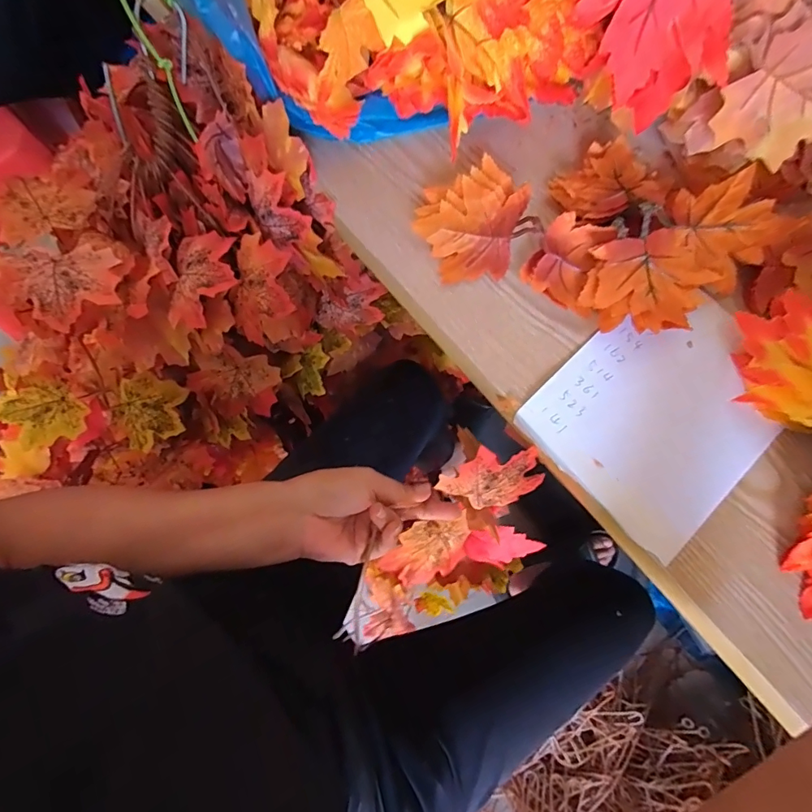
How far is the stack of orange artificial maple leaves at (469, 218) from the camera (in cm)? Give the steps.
Edges: (430, 249), (530, 190)
Physical span: about 9.3 cm
Apparent span = sqrt((530 - 430)^2 + (249 - 190)^2) = 116 px
Focal length: about 460 px
Depth = focal length * physical span / apparent span = 460 * 9.3 / 116 = 36.9 cm
